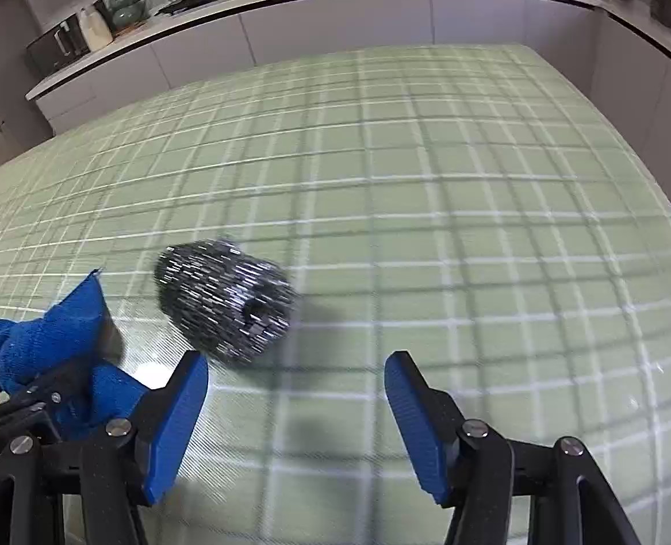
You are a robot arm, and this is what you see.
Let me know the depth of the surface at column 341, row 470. 12.8cm.
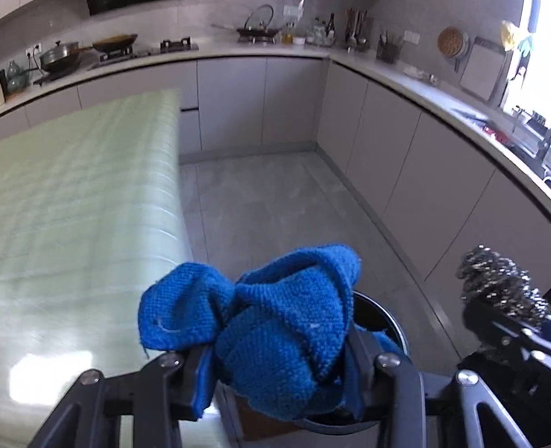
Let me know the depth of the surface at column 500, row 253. 77.6cm.
